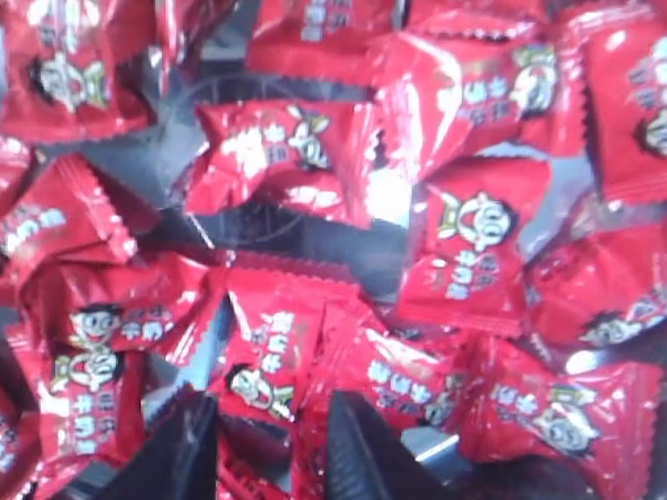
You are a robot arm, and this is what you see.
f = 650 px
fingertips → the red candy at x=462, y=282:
5.4 cm
